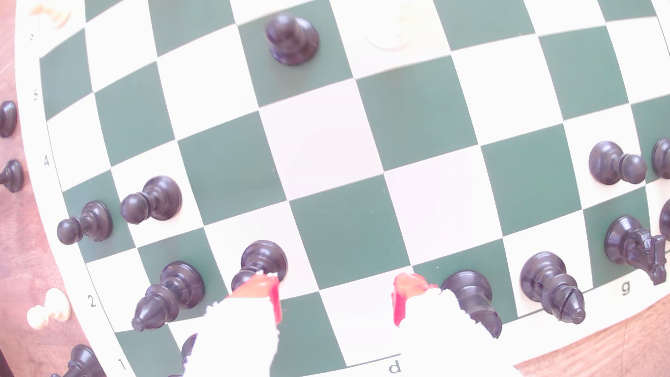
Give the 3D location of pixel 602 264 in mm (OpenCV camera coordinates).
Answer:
(114, 32, 162)

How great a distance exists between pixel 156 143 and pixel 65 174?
0.190 ft

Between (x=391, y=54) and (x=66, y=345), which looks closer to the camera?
(x=391, y=54)

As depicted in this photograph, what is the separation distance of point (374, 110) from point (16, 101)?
191 mm

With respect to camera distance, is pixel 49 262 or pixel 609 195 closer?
pixel 609 195

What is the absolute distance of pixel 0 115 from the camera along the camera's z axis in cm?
16.9

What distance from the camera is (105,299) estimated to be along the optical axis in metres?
0.187

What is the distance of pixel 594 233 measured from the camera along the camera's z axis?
161 mm

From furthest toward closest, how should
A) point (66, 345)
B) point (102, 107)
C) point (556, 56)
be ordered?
point (66, 345) → point (102, 107) → point (556, 56)

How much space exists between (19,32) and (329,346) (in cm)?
23.5

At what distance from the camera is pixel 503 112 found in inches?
6.27

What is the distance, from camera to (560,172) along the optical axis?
160mm

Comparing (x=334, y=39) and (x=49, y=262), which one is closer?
(x=334, y=39)

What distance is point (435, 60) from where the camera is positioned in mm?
159

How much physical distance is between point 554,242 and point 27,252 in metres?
0.262

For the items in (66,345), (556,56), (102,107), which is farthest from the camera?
(66,345)

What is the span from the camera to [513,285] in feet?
0.549

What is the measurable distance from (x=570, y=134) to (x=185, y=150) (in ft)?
0.502

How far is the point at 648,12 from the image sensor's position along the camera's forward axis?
0.472 ft

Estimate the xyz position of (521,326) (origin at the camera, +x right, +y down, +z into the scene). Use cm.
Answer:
(7.7, 5.7, 16.9)

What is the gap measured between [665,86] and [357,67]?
14.1 centimetres

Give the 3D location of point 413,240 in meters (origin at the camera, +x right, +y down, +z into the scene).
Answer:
(0.029, 0.019, 0.169)

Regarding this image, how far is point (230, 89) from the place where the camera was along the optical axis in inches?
6.61
